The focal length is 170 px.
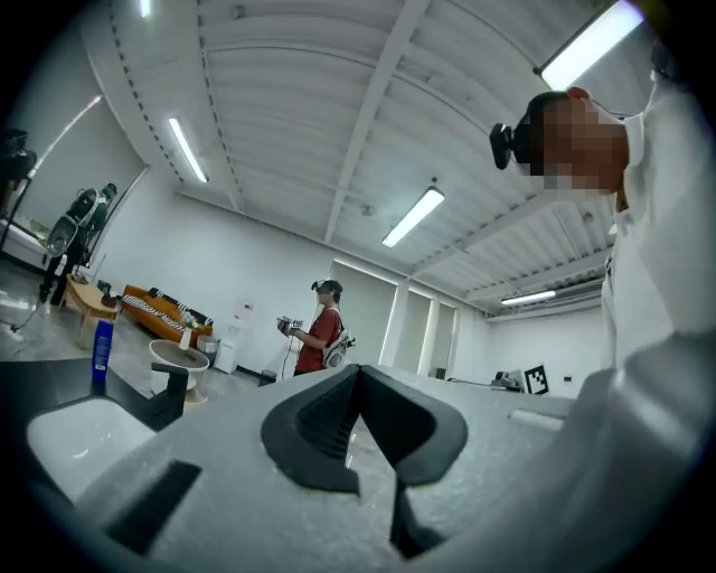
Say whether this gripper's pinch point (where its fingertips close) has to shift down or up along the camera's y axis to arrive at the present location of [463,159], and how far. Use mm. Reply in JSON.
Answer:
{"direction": "up", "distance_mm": 1265}

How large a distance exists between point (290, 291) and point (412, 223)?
2394 millimetres

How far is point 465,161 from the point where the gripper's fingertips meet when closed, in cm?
200.9

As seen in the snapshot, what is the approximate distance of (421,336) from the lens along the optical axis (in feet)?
12.688

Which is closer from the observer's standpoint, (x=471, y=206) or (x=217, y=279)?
(x=471, y=206)

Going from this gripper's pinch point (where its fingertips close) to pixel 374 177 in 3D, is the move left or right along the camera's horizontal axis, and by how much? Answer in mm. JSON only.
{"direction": "right", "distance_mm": 168}

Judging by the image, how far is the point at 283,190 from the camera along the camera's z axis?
7.803 ft

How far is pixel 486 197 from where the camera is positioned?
1570mm

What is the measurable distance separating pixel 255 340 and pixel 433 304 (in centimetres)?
407.4

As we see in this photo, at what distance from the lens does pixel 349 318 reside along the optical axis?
3.372 metres

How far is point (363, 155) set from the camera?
1588 mm

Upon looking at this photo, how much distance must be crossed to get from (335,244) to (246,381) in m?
2.887

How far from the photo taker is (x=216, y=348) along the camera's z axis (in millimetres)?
2064

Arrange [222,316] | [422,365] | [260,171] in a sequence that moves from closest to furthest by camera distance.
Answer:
[260,171], [222,316], [422,365]

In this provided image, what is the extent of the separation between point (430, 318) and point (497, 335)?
2641mm

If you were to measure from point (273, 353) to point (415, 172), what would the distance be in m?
3.401

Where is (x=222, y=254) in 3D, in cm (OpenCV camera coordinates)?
(-268.2, -55.9, 274.8)

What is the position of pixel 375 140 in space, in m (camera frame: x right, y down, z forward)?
(0.157, -1.428, 1.392)

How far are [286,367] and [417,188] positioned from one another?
117.33 inches

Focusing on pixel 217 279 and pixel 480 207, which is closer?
pixel 480 207

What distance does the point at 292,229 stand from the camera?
3.111 meters

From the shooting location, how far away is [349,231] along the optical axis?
3069mm

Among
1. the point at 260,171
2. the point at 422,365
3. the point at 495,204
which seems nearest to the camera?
the point at 495,204

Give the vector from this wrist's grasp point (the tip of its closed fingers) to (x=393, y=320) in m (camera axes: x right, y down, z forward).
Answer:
(0.744, 0.786, 3.579)

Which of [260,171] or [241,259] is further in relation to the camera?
[241,259]

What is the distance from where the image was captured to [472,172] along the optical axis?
137.0 cm

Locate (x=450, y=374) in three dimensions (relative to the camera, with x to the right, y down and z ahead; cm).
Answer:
(233.4, 235.4, 374.6)
